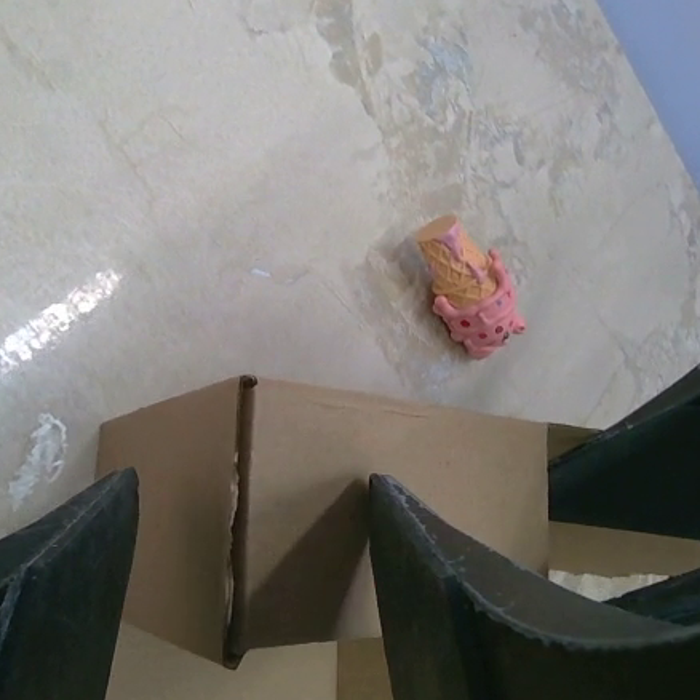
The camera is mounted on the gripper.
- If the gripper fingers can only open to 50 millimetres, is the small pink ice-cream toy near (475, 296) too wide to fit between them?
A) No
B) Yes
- A) No
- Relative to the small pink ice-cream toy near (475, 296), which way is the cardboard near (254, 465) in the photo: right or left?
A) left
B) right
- A) left
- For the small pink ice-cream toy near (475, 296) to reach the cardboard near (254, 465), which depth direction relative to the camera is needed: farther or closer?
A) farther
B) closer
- B) closer
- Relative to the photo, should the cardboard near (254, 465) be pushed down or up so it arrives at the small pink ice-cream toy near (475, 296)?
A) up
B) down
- A) up
